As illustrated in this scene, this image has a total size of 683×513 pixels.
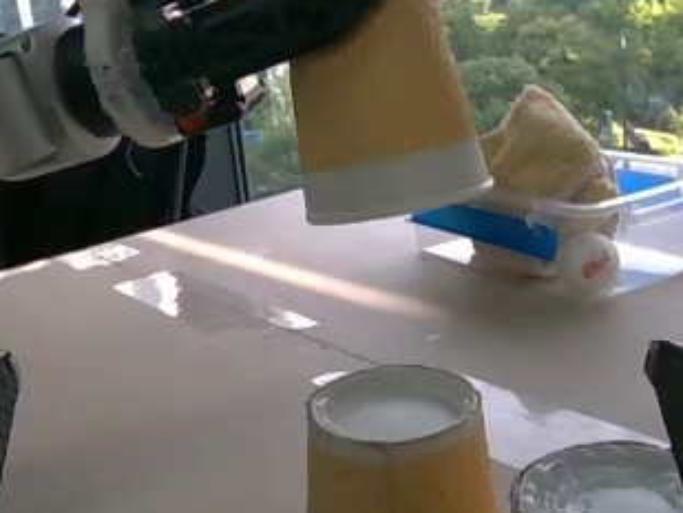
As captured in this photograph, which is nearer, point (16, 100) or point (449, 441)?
point (449, 441)

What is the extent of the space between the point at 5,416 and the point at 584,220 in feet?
1.706

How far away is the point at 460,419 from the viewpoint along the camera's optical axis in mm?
260

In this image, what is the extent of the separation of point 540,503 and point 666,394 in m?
0.122

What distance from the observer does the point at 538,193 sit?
0.611 meters

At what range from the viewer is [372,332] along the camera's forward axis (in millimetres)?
551

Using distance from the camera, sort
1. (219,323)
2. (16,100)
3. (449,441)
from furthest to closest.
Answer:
1. (219,323)
2. (16,100)
3. (449,441)

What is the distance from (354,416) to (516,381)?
8.43 inches

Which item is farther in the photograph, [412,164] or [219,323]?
[219,323]

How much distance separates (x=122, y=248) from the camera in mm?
817

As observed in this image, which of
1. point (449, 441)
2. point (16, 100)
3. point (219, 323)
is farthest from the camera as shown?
point (219, 323)

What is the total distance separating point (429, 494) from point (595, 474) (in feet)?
0.168

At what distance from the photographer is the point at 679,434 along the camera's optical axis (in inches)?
3.92

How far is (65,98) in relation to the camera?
345 mm

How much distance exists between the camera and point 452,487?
0.256 m

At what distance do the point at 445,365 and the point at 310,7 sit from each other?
0.808 ft

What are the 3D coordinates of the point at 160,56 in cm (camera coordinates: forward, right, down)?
(32.0, -6.7, -7.4)

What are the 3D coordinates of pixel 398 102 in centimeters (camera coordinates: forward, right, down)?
(31.4, 1.9, -5.4)

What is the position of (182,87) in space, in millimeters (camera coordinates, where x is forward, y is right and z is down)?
(323, -59, -63)

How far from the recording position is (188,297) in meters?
0.668

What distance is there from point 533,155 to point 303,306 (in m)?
0.186

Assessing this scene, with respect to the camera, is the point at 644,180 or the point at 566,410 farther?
the point at 644,180

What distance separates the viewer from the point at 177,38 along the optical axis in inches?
12.56
